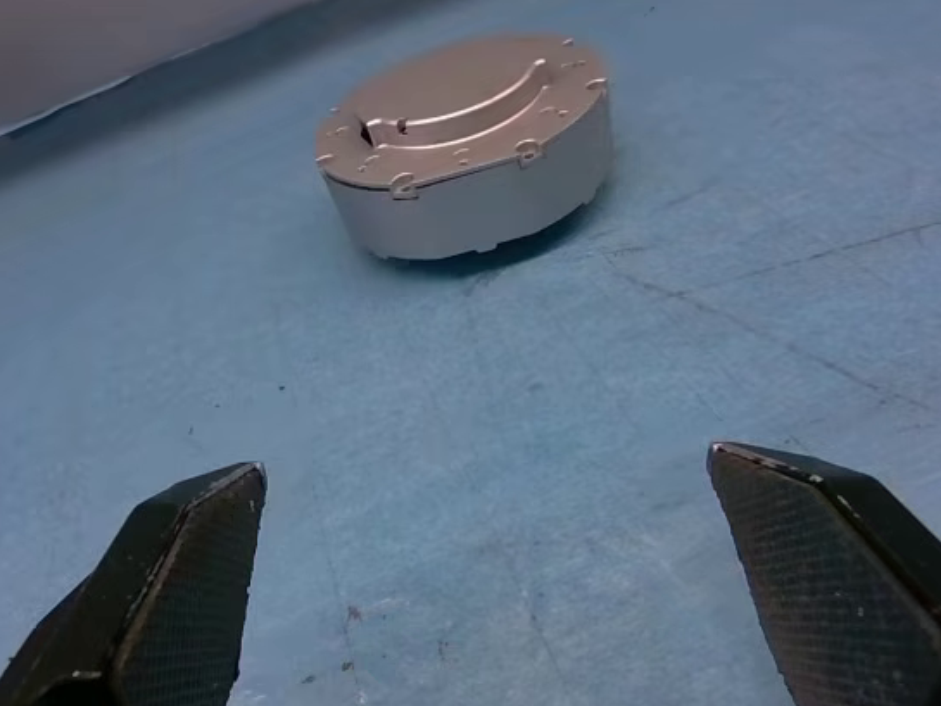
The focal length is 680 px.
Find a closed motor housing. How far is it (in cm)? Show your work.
Position in the image: (467, 142)
Edge pixels: (332, 194), (608, 98)
Size in the image = √((608 − 332)² + (194 − 98)²) = 292 px
True size ≈ 9.2 cm
Distance from the camera = focal length × true size / size in the image = 680 × 9.2 / 292 = 21.4 cm
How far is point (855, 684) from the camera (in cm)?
7.0
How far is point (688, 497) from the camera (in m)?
0.144
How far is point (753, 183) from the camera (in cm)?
21.9
